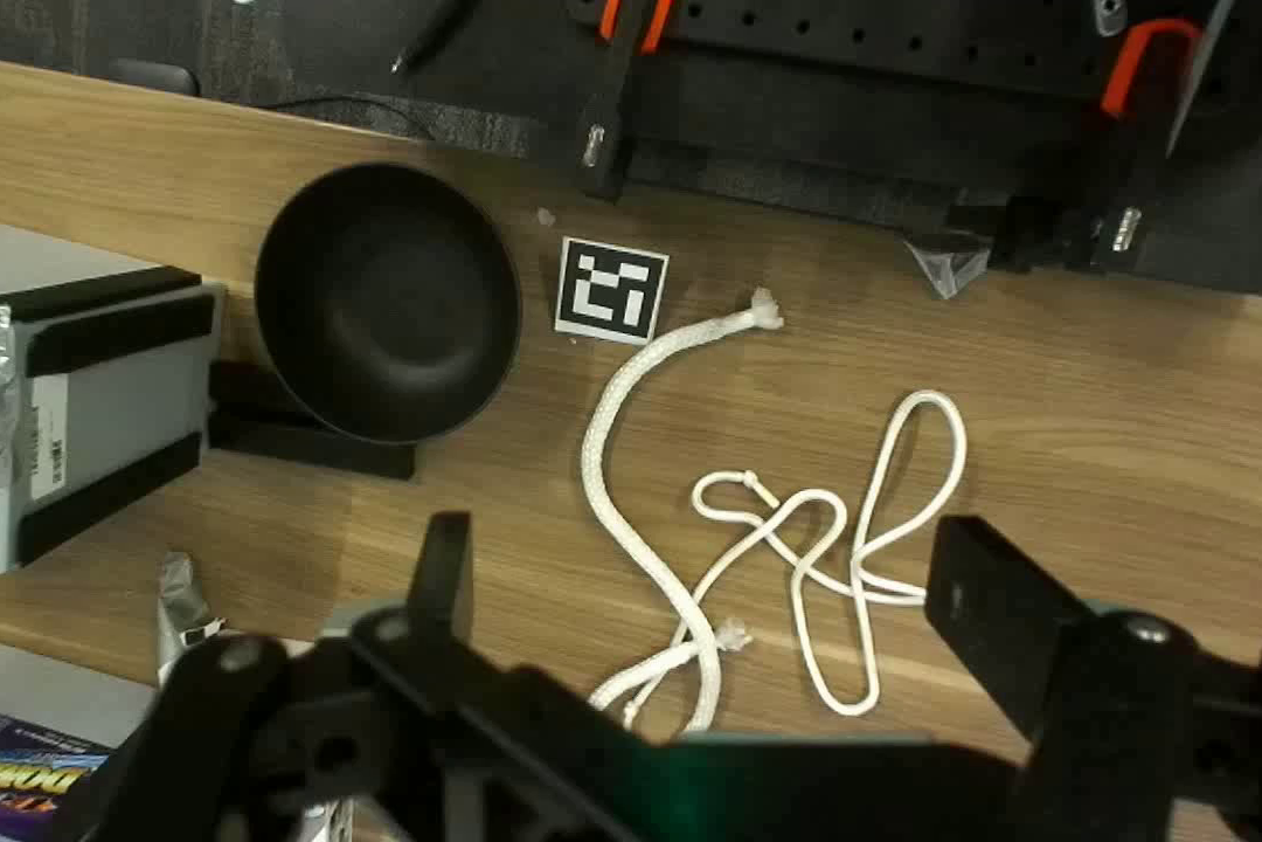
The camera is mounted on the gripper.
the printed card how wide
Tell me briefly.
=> About 0.067 m across.
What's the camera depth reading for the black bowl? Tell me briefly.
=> Approximately 0.582 m.
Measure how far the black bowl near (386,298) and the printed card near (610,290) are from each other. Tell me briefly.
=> About 0.154 m, straight-line.
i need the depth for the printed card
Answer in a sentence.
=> Its depth is about 0.544 m.
